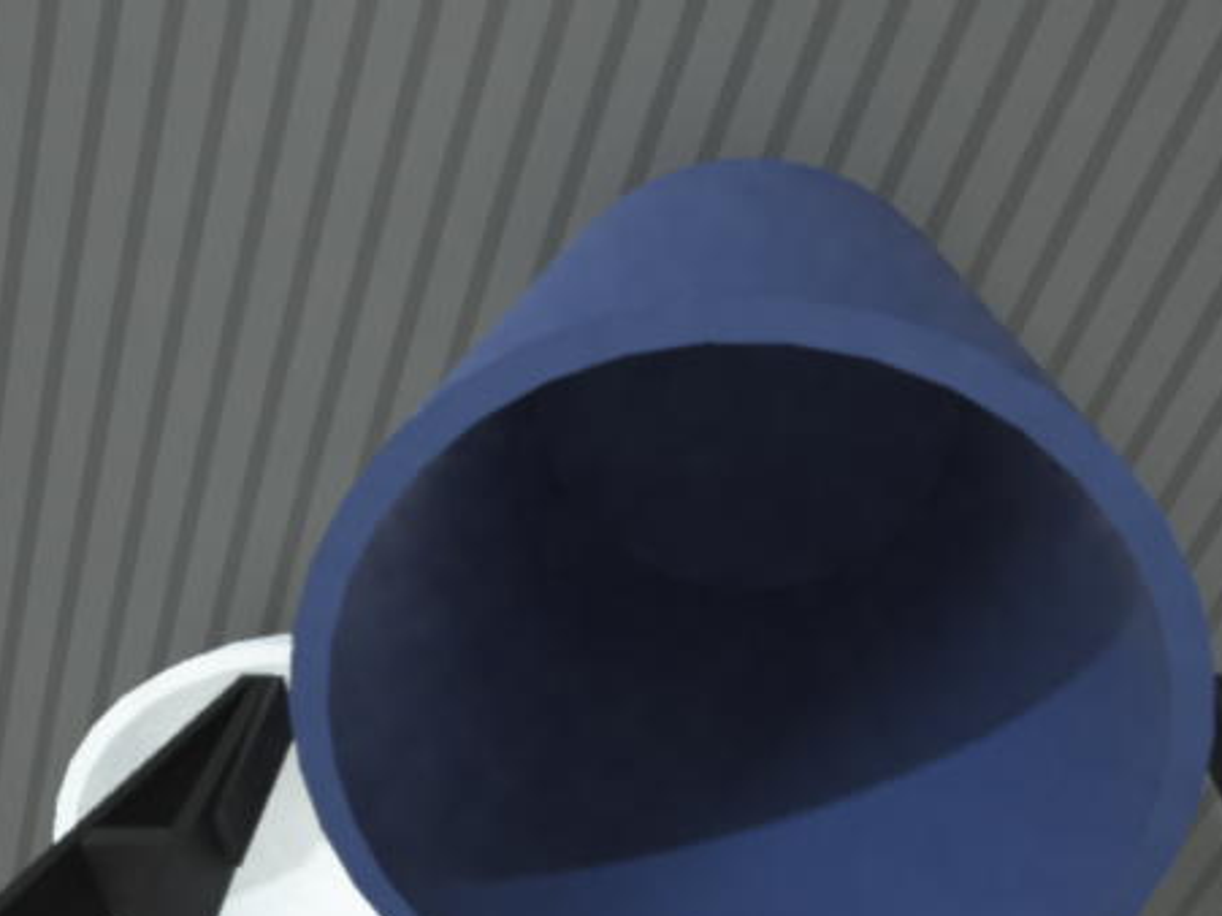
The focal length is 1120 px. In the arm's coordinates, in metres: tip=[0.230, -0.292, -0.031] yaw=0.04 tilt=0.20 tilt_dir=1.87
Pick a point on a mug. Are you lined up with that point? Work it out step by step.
Mug: pixel (751, 621)
Where the gripper would land: (745, 465)
Gap right in the picture ~ 0.002 m
Gap up in the picture ~ -0.021 m
Picture right, in the arm's axes = (cos(yaw), sin(yaw)) = (cos(0.04), sin(0.04)) = (0.999, 0.040)
Picture up, in the arm's axes = (-sin(yaw), cos(yaw)) = (-0.040, 0.999)
Move = gap right * picture right + gap up * picture up = 0.002 * (0.999, 0.040) + (-0.021) * (-0.040, 0.999) = (0.003, -0.021) m
Target = tip + move = (0.230, -0.292) + (0.003, -0.021) = (0.233, -0.313) m
Distance to move = sqrt(0.003**2 + (-0.021)**2) = 0.021 m
Lined up (within 0.02 m)? 0.021 >= 0.02, so no
